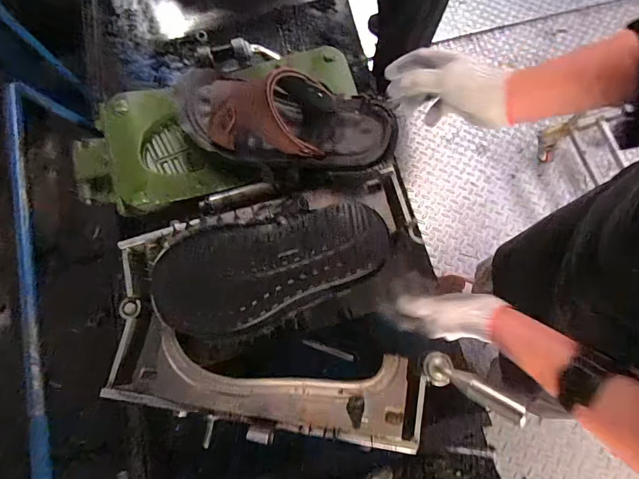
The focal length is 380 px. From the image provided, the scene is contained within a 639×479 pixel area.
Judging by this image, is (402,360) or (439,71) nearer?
(439,71)

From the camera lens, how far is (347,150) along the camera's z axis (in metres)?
0.468

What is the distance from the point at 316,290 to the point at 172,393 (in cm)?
21.0

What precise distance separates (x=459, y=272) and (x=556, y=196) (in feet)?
1.465

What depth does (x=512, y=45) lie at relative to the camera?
4.692 ft

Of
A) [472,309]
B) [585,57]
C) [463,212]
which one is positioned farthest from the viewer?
[463,212]

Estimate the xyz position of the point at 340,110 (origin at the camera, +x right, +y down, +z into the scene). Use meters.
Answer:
(0.027, -0.162, 0.481)

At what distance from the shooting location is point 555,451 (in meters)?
1.068

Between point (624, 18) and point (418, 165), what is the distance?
105.6 centimetres

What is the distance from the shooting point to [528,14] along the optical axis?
4.794 ft

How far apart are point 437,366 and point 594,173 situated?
1.223 m

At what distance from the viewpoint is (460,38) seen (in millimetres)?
1441

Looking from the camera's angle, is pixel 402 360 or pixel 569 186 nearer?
pixel 402 360

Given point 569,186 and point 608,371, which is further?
point 569,186

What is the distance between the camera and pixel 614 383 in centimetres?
34.1

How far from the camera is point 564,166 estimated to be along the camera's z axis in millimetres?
1272

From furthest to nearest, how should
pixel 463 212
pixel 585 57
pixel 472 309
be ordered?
1. pixel 463 212
2. pixel 472 309
3. pixel 585 57

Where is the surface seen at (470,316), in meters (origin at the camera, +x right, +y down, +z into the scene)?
(0.176, 0.090, 0.433)

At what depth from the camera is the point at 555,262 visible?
55.6 centimetres

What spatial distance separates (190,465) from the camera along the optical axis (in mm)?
565

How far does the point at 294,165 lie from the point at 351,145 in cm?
7.5

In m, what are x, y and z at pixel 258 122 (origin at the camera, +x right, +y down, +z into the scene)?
(-0.073, -0.141, 0.468)

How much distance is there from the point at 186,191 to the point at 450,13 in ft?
4.693
